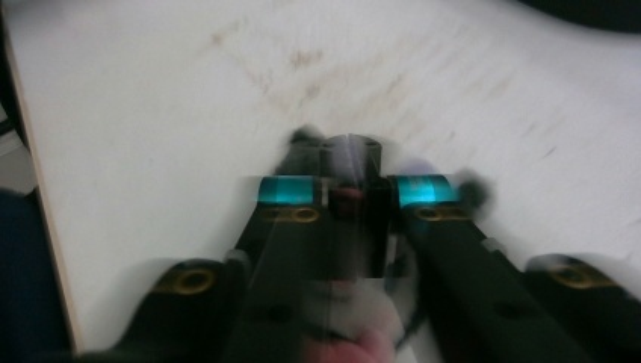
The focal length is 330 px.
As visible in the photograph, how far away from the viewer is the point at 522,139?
0.513ft

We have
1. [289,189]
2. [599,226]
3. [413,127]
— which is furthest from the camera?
[413,127]

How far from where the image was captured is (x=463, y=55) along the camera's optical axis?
189 millimetres

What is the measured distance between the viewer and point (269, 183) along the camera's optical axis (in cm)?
9.5

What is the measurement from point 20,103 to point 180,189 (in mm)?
169

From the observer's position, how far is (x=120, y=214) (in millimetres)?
174

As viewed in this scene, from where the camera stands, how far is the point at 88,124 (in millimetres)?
214

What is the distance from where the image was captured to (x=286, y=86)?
20.0 cm

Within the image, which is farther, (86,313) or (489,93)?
(489,93)

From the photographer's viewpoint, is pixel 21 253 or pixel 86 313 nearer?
pixel 86 313

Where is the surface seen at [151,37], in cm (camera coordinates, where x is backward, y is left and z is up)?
(-25.3, 13.0, 11.2)

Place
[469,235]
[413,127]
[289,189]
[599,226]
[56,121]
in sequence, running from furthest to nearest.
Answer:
[56,121]
[413,127]
[599,226]
[289,189]
[469,235]

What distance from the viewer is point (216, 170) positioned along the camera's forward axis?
0.177 metres

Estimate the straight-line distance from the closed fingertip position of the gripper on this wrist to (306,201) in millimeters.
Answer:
26

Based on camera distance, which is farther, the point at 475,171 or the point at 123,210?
the point at 123,210

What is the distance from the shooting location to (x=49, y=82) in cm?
24.5

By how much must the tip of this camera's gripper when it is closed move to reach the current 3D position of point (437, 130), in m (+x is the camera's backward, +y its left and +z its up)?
(-0.054, -0.051, 0.032)

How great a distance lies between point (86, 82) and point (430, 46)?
0.786ft

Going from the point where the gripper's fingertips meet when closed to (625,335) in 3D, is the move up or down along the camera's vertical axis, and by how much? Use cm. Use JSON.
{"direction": "down", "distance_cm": 1.7}

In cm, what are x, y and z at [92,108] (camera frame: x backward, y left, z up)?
(-22.1, 15.4, 4.9)

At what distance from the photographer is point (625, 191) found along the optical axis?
0.448ft

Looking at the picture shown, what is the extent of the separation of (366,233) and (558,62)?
0.525ft

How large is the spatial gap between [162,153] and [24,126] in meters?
0.117

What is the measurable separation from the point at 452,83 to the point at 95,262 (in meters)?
0.207

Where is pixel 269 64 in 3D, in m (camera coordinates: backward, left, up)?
(-0.213, 0.032, 0.076)

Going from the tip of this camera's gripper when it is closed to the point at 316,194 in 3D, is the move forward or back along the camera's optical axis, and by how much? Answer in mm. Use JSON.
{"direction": "back", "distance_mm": 22}

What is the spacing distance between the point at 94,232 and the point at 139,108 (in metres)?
0.085
